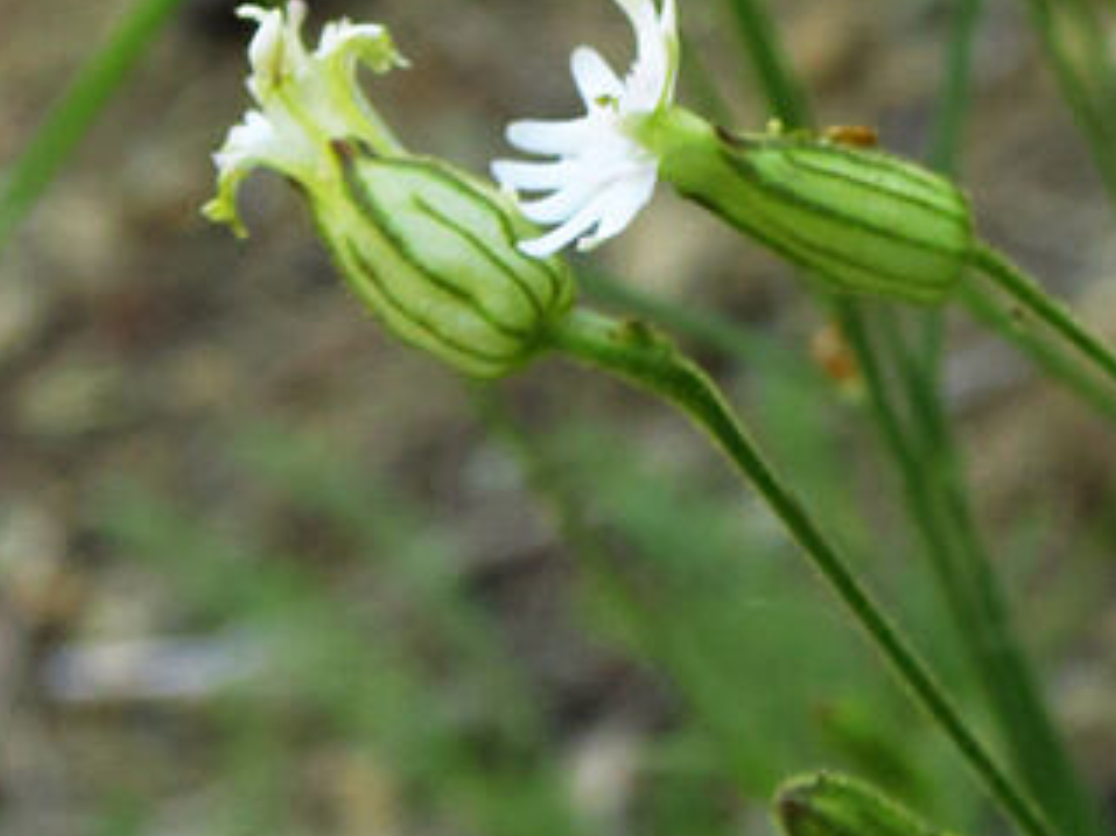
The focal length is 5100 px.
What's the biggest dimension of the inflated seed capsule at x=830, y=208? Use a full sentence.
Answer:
The estimate for the length of the inflated seed capsule at x=830, y=208 is 11 mm.
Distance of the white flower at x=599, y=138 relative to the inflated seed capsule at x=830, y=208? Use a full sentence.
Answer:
The white flower at x=599, y=138 lies at a distance from the inflated seed capsule at x=830, y=208 of about 9 mm.
